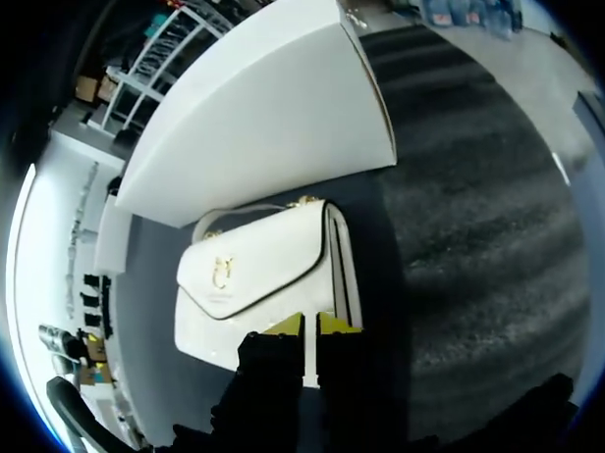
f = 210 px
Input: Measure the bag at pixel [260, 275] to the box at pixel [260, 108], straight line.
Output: About 11.6 centimeters.
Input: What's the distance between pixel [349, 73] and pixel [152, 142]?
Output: About 18.9 centimeters.
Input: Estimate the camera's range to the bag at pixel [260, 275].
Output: About 14.3 centimeters.
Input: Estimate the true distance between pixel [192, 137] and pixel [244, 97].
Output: About 5.9 centimeters.
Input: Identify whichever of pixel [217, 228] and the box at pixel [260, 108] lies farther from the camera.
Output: Pixel [217, 228].
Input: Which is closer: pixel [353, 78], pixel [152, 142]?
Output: Pixel [353, 78].
